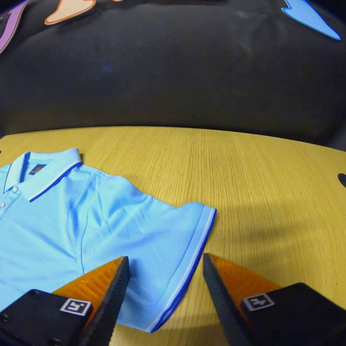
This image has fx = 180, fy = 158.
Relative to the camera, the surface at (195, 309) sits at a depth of 10.7 cm.
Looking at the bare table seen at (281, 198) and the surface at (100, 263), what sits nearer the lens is the surface at (100, 263).
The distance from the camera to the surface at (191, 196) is 21.7 cm.
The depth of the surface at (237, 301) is 6.5 cm.
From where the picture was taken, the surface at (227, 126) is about 34.8 cm away.
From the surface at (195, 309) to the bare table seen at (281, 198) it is 19.1 cm.
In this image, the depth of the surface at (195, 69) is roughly 26.4 cm.
